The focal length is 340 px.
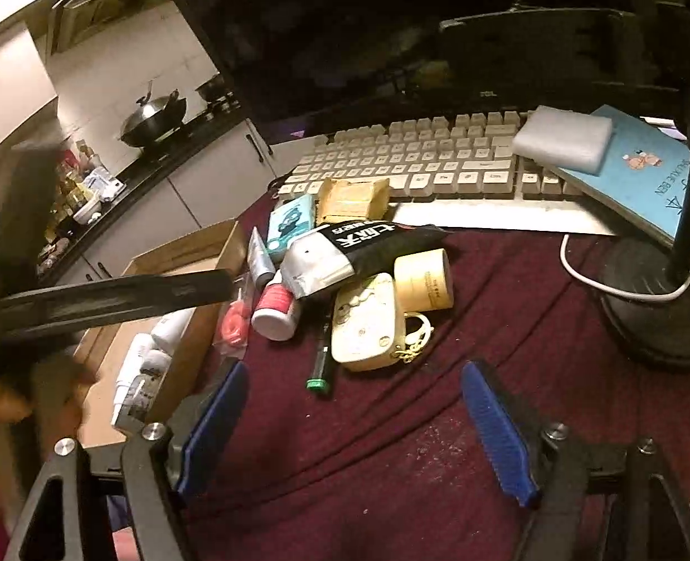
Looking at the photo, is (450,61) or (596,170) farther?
(450,61)

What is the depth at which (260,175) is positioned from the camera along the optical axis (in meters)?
1.271

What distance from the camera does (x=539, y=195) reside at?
24.7cm

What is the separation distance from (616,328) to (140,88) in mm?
1797

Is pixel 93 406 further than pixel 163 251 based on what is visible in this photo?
No

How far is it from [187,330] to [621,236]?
1.161 feet

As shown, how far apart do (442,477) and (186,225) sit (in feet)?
3.743

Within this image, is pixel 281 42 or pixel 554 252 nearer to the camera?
pixel 554 252

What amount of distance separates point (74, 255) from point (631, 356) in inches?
46.63

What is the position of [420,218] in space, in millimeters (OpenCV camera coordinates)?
(69, -56, 304)

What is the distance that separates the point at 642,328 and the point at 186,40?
197.0 cm

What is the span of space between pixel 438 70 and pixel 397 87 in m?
0.056

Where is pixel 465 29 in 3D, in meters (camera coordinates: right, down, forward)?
(0.038, -0.080, 0.083)

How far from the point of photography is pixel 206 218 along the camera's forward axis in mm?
1135

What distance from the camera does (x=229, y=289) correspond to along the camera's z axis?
0.190m

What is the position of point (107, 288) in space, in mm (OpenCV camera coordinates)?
(-100, 4, 120)

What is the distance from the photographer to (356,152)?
1.277 ft

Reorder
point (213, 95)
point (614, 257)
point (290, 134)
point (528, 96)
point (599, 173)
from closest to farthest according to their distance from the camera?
point (614, 257)
point (599, 173)
point (528, 96)
point (290, 134)
point (213, 95)

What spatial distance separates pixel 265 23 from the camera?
33.2cm

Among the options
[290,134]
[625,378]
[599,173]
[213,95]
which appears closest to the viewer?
[625,378]

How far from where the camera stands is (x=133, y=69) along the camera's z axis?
1159mm

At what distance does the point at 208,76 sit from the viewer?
145.0 cm

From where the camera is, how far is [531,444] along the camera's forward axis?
2.69 inches
